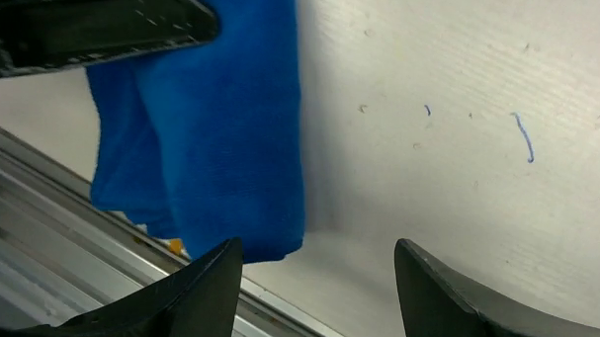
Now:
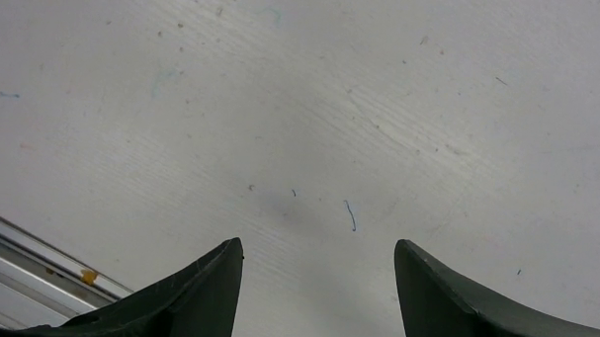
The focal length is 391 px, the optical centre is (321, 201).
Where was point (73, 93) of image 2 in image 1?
hidden
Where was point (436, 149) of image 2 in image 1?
out of view
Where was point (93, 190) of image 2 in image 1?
hidden
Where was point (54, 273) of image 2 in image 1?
[142, 242]
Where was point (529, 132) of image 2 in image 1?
out of view
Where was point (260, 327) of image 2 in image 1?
[388, 312]
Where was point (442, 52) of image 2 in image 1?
out of view
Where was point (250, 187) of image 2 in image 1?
[362, 109]
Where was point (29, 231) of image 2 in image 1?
hidden
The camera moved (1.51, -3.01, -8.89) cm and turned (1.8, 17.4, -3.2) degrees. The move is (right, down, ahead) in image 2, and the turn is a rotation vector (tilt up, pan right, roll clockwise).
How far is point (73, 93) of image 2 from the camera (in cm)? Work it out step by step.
Same point in image 1: hidden, so can't triangulate
Depth by eye ≈ 27.3 cm
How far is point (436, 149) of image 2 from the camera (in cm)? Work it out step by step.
Same point in image 1: out of view, so can't triangulate
Depth by eye ≈ 28.1 cm
